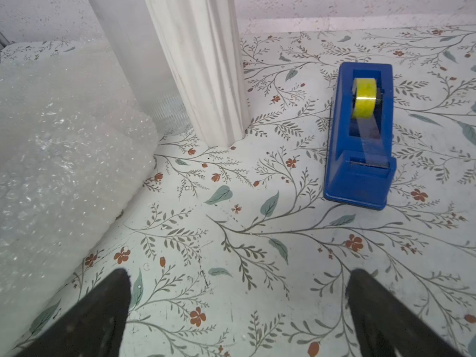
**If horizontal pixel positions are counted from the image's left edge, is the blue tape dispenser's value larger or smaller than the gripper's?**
larger

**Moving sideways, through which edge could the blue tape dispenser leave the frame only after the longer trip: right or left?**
left

